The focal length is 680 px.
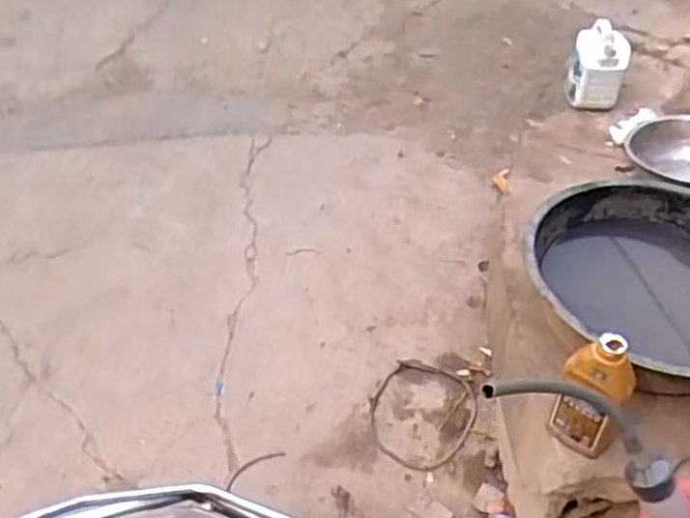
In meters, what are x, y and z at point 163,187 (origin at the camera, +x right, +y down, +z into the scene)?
(-0.540, -0.212, 2.024)

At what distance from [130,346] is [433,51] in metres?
1.51

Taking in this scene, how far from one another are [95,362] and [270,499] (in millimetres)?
551

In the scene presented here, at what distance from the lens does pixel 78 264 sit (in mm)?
1802

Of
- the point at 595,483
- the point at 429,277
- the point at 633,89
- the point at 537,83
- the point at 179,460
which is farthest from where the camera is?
the point at 537,83

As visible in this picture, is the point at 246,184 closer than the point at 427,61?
Yes

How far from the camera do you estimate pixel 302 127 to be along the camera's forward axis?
2253 mm

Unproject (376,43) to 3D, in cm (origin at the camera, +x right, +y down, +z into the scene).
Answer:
(11.4, -78.3, 246.1)

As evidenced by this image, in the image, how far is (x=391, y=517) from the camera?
1441 millimetres

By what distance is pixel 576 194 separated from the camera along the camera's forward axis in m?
1.24

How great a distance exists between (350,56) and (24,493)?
1.74 metres

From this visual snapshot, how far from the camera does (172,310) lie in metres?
1.73

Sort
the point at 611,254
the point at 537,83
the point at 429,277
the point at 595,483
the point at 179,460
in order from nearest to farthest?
the point at 595,483 < the point at 611,254 < the point at 179,460 < the point at 429,277 < the point at 537,83

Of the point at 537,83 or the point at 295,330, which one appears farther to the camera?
the point at 537,83

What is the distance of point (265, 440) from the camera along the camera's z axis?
60.20 inches

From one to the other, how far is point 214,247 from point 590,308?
43.85 inches

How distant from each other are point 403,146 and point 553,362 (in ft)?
4.18

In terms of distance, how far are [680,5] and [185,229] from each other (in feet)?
5.33

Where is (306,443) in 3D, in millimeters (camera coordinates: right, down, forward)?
(-87, 418, 1539)

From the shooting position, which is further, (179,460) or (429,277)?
(429,277)

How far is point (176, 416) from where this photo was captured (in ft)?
5.14

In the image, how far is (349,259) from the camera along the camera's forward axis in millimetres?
1870

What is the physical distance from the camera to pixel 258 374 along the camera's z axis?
64.72 inches
